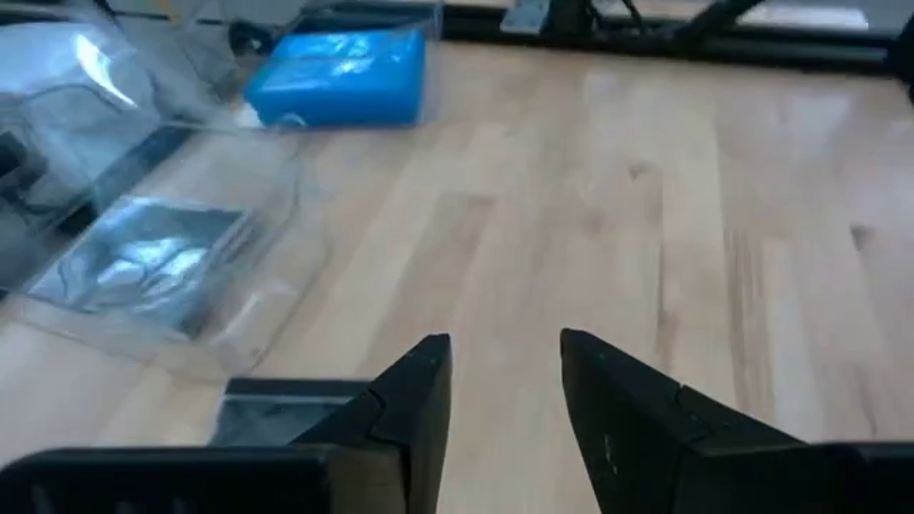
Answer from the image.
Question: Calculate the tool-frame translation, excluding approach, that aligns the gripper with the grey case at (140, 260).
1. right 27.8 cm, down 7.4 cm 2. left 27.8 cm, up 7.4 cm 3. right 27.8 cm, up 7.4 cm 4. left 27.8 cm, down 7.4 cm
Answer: 4.

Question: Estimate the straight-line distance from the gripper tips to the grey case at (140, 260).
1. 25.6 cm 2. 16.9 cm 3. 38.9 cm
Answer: 3.

